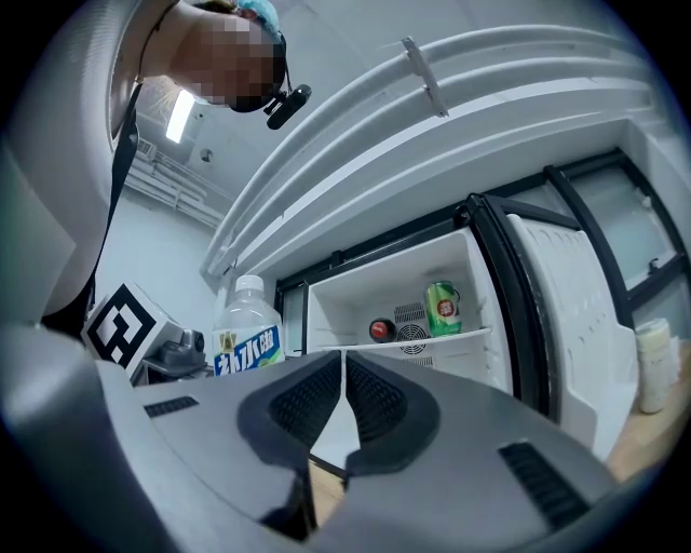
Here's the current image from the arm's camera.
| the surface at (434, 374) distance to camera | 7 cm |
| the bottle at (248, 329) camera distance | 12 cm |
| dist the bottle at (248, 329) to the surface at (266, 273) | 174 cm |
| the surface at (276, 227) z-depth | 136 cm |
